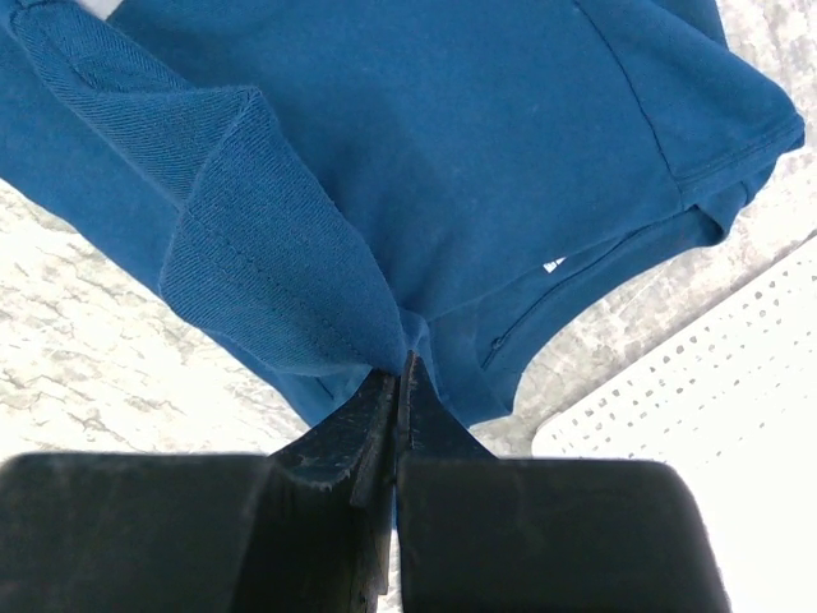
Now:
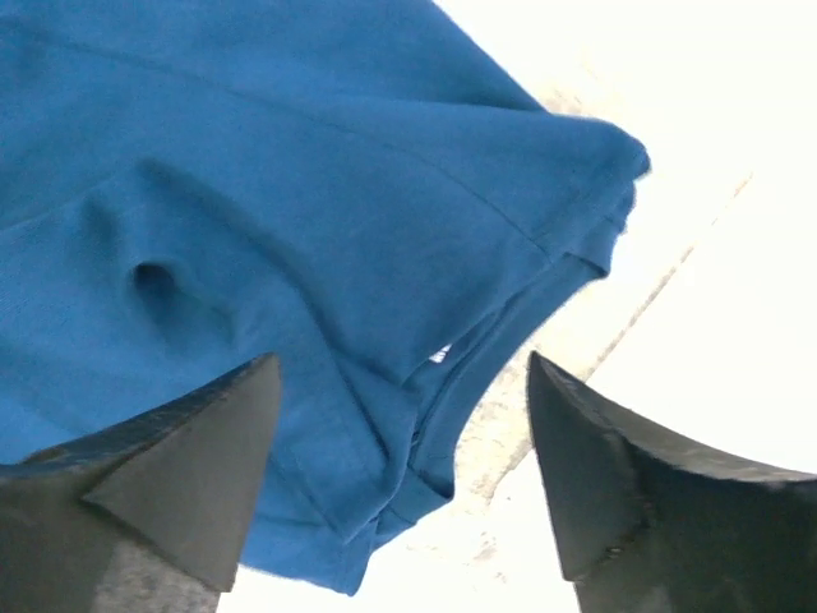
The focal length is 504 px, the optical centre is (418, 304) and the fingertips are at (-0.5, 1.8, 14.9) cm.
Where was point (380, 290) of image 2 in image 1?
[535, 176]
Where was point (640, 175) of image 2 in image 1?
[791, 150]
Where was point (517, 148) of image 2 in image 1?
[700, 82]
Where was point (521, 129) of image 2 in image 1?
[713, 62]
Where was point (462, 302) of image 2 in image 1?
[594, 217]
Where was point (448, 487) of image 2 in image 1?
[509, 403]
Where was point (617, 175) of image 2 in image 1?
[773, 142]
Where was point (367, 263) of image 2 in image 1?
[533, 145]
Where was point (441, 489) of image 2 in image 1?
[505, 402]
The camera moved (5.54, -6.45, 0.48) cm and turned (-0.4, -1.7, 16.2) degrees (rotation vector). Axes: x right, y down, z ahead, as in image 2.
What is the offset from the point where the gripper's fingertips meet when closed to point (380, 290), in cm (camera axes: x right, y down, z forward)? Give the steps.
In image 1: (535, 176)
Lens distortion: small
With the camera's turn undone = (535, 176) rotated by (0.4, 1.7, -16.2) degrees = (510, 142)
Shift in y = 142 - 290 = -148 px
Pixels from centre = 142 - 304 = -162 px
Depth = (focal length · move down - pixels from centre · move ahead) / shift = (504 · (-6.45) - (-162) · 0.48) / (-148) = (-3250.8 - (-77.76)) / (-148) = -3173.04 / (-148) = 21.4 cm
Right of the camera = (x - centre x) · depth / focal length = (380 - 418) · 21.4 / 504 = -1.6 cm
Down from the camera = (y - centre y) · depth / focal length = (290 - 304) · 21.4 / 504 = -0.6 cm
From the fingertips = (right, down, depth) - fingertips = (-1.6, -0.6, 21.4) - (-0.5, 1.8, 14.9) = (-1.1, -2.4, 6.5) cm
Would closing now pinch that exact spot? no
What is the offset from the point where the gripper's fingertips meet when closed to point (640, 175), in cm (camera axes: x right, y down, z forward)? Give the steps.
In image 1: (791, 150)
Lens distortion: small
With the camera's turn undone = (791, 150) rotated by (0.4, 1.7, -16.2) degrees = (755, 40)
Shift in y = 40 - 175 = -135 px
Pixels from centre = 40 - 304 = -264 px
Depth = (focal length · move down - pixels from centre · move ahead) / shift = (504 · (-6.45) - (-264) · 0.48) / (-135) = (-3250.8 - (-126.72)) / (-135) = -3124.08 / (-135) = 23.1 cm
Right of the camera = (x - centre x) · depth / focal length = (640 - 418) · 23.1 / 504 = 10.2 cm
Down from the camera = (y - centre y) · depth / focal length = (175 - 304) · 23.1 / 504 = -5.9 cm
From the fingertips = (right, down, depth) - fingertips = (10.2, -5.9, 23.1) - (-0.5, 1.8, 14.9) = (10.7, -7.7, 8.2) cm
Would closing now pinch that exact spot? no
